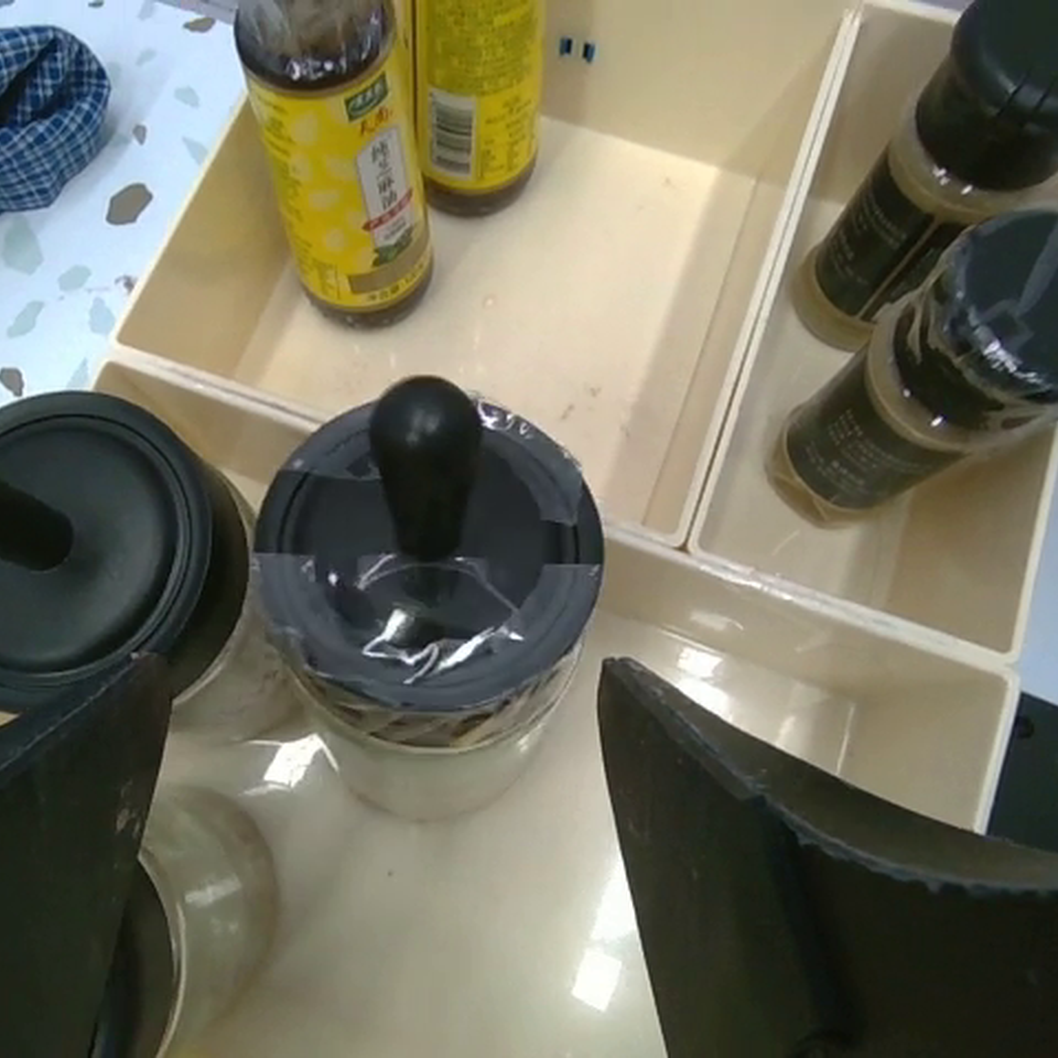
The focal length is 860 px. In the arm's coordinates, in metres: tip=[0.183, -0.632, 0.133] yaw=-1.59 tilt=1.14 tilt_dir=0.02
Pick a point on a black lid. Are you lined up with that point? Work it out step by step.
Black lid: at (486, 508)
Where the gripper would land if lowered vertically: (380, 677)
Gap right in the image ≈ 0.018 m
Gap up in the image ≈ 0.021 m
Image right, in the arm's axes = (cos(yaw), sin(yaw)) = (cos(-1.59), sin(-1.59)) = (-0.019, -1.000)
Image up, in the arm's axes = (-sin(yaw), cos(yaw)) = (1.000, -0.019)
Move = gap right × image right + gap up × image up = 0.018 × (-0.019, -1.000) + 0.021 × (1.000, -0.019) = (0.021, -0.018) m
Target = tip + move = (0.183, -0.632) + (0.021, -0.018) = (0.204, -0.650) m
Length of the move = √(0.021² + (-0.018)²) = 0.028 m
Lined up (within 0.02 m)? 0.028 ≥ 0.02, so no
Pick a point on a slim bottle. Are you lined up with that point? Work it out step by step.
Slim bottle: at (990, 353)
Where the gripper would land if lowered vertically: (380, 677)
Gap right in the image ≈ 0.116 m
Gap up in the image ≈ 0.061 m
Image right, in the arm's axes = (cos(yaw), sin(yaw)) = (cos(-1.59), sin(-1.59)) = (-0.019, -1.000)
Image up, in the arm's axes = (-sin(yaw), cos(yaw)) = (1.000, -0.019)
Move = gap right × image right + gap up × image up = 0.116 × (-0.019, -1.000) + 0.061 × (1.000, -0.019) = (0.059, -0.117) m
Target = tip + move = (0.183, -0.632) + (0.059, -0.117) = (0.242, -0.749) m
Length of the move = √(0.059² + (-0.117)²) = 0.131 m
Lined up (within 0.02 m)? 0.131 ≥ 0.02, so no
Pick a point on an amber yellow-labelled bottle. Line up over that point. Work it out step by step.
Amber yellow-labelled bottle: at (322, 65)
Where the gripper would land if lowered vertically: (380, 677)
Gap right in the image ≈ -0.016 m
Gap up in the image ≈ 0.135 m
Image right, in the arm's axes = (cos(yaw), sin(yaw)) = (cos(-1.59), sin(-1.59)) = (-0.019, -1.000)
Image up, in the arm's axes = (-sin(yaw), cos(yaw)) = (1.000, -0.019)
Move = gap right × image right + gap up × image up = -0.016 × (-0.019, -1.000) + 0.135 × (1.000, -0.019) = (0.135, 0.013) m
Target = tip + move = (0.183, -0.632) + (0.135, 0.013) = (0.318, -0.619) m
Length of the move = √(0.135² + 0.013²) = 0.136 m
Lined up to begin with (within 0.02 m)? 0.136 ≥ 0.02, so no
